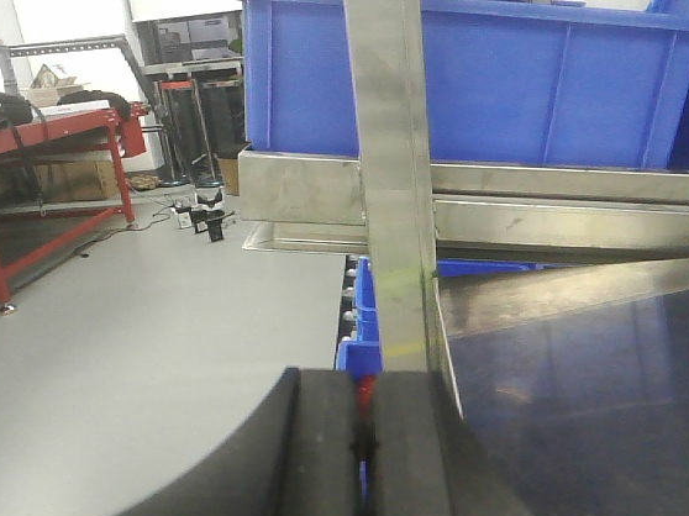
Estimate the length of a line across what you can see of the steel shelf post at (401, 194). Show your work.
Actual span ≈ 6.2 cm
Edge pixels: (364, 198), (431, 192)
Span in the image = √((431 - 364)² + (198 - 192)²) = 67 px
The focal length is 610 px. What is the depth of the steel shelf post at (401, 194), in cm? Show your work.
Distance from the camera = focal length · actual span / span in the image = 610 · 6.2 / 67 = 56.4 cm
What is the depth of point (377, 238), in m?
0.58
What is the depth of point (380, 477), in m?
0.08
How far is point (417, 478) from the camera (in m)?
0.08
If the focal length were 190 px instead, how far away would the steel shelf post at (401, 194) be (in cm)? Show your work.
Distance from the camera = focal length · actual span / span in the image = 190 · 6.2 / 67 = 17.6 cm
